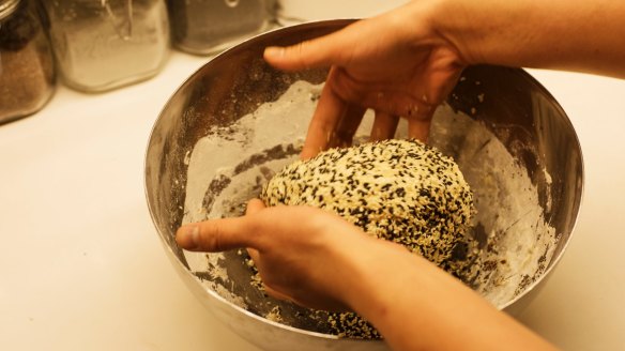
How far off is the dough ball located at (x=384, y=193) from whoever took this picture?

Roughly 0.607 m from the viewpoint.

